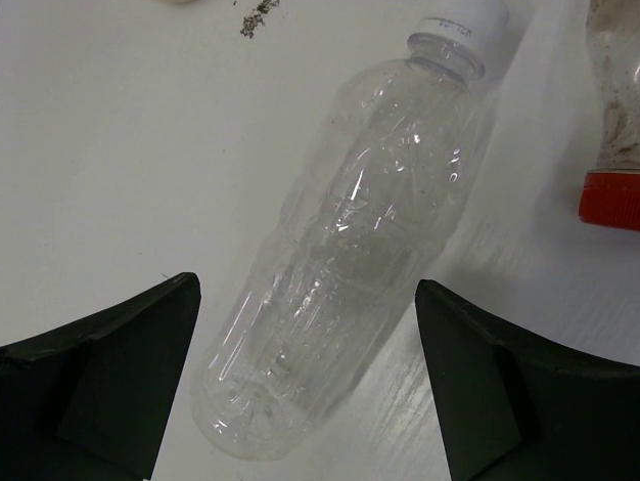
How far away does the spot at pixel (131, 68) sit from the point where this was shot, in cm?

28.8 cm.

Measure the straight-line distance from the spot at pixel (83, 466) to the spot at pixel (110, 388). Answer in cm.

1.6 cm.

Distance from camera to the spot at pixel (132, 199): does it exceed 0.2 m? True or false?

True.

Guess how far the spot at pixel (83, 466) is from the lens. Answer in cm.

8.2 cm.

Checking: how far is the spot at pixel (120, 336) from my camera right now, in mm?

94 mm.

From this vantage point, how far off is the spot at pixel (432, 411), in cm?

18.4 cm.

